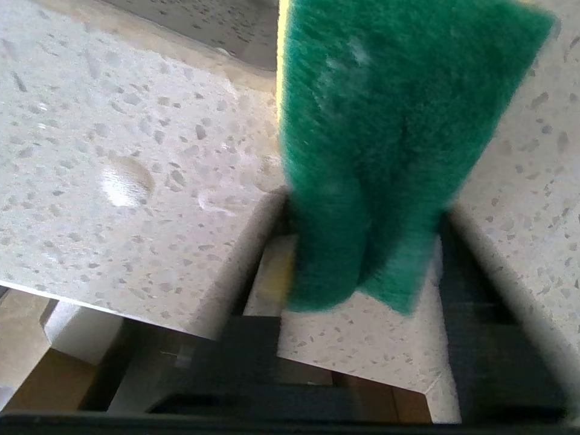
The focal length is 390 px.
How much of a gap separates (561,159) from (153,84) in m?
0.13

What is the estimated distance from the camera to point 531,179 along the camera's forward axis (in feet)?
0.39

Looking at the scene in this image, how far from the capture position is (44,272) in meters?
0.15

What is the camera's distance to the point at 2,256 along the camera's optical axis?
14.1 cm

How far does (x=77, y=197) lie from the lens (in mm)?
131

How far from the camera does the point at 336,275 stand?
4.65 inches

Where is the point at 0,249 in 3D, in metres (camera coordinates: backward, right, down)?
(-0.140, -0.098, 0.011)

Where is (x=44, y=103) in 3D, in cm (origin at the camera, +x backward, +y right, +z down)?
(-11.6, -6.9, -3.2)

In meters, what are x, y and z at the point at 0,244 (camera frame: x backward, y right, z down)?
(-0.139, -0.097, 0.009)

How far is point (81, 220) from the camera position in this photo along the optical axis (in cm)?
13.6

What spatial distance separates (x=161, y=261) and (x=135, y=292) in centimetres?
1.8

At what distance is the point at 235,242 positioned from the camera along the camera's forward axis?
0.14m

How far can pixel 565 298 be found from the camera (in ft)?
0.40

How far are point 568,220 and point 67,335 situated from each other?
1233 millimetres

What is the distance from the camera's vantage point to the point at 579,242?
4.61 inches

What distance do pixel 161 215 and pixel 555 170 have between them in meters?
0.13

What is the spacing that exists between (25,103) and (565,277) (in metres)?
0.17

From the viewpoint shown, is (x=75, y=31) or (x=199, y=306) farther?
(x=199, y=306)

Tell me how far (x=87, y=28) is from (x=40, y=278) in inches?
3.54
